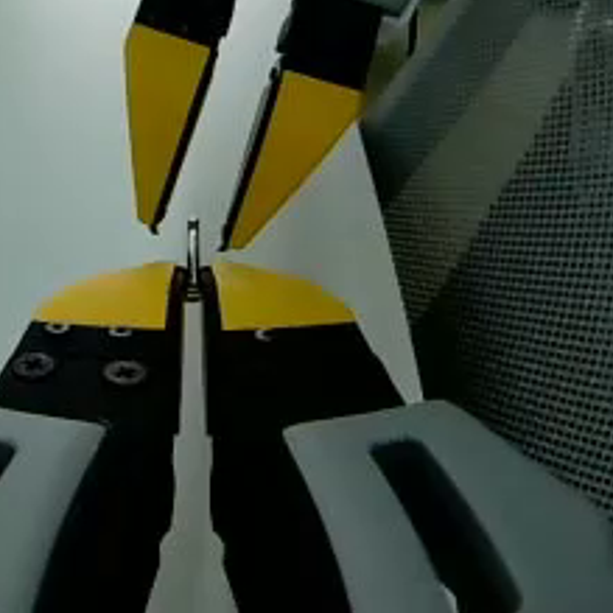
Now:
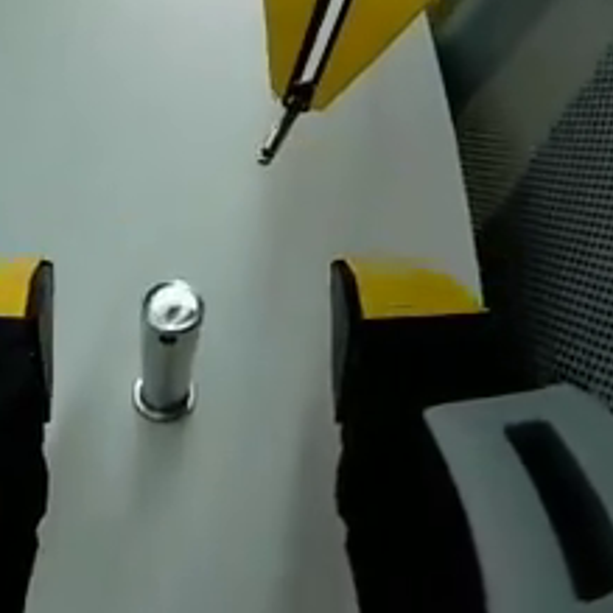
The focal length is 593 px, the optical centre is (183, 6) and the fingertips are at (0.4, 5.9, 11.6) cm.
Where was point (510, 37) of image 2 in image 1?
[438, 125]
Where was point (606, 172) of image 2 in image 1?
[543, 259]
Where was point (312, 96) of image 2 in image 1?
[231, 234]
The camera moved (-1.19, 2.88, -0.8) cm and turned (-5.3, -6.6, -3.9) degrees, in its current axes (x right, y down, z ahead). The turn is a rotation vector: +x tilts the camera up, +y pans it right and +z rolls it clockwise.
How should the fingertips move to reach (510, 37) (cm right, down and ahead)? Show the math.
Same point in image 1: (438, 125)
Lens distortion: too large to triangulate
Depth by eye: about 29.0 cm
Right of the camera: about 18.0 cm
Down from the camera: about 1.7 cm
Offset = (right, down, depth) - fingertips = (18.0, 1.7, 29.0) - (0.4, 5.9, 11.6) = (17.6, -4.2, 17.4) cm
Would the fingertips close on that exact spot? no
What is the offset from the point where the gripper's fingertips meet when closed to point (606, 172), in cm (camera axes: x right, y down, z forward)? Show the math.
Same point in image 1: (543, 259)
Lens distortion: too large to triangulate
Depth by eye: about 19.5 cm
Right of the camera: about 17.7 cm
Down from the camera: about 6.9 cm
Offset = (right, down, depth) - fingertips = (17.7, 6.9, 19.5) - (0.4, 5.9, 11.6) = (17.3, 1.0, 7.9) cm
Would the fingertips close on that exact spot? no
